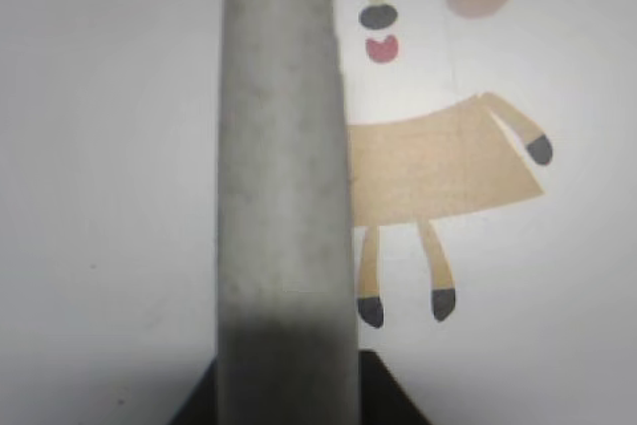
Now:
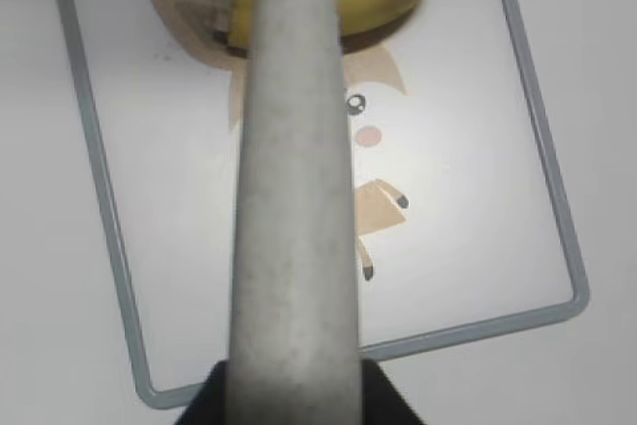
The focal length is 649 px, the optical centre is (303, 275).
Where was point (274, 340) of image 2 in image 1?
moved
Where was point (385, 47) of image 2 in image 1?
out of view
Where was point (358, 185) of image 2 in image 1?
[445, 108]
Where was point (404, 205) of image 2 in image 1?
[542, 157]
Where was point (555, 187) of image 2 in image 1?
out of view
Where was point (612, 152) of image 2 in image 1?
out of view
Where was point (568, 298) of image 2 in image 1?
out of view
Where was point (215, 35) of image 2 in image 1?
out of view
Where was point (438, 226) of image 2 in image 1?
[621, 209]
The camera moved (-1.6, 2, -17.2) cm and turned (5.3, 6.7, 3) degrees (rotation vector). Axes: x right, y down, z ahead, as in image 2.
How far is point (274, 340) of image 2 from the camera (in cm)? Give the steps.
Same point in image 1: it moved, so can't triangulate
Estimated depth ≈ 8.5 cm
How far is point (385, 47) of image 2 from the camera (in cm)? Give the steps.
Same point in image 1: out of view, so can't triangulate
Estimated depth ≈ 32.2 cm
